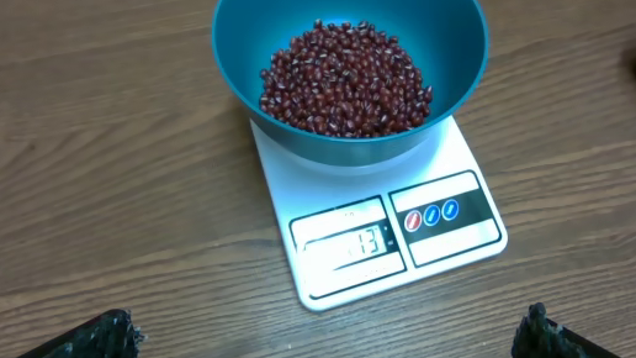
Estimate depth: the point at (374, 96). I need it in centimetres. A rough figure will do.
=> Estimated at 28 centimetres.
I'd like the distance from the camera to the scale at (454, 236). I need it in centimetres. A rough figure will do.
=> Roughly 27 centimetres.
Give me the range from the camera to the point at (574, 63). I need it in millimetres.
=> The point at (574, 63) sits about 366 millimetres away.
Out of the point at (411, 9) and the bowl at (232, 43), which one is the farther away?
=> The point at (411, 9) is further away.
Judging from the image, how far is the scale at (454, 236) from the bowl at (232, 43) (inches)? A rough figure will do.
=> I get 8 inches.
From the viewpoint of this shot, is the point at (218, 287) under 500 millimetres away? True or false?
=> true
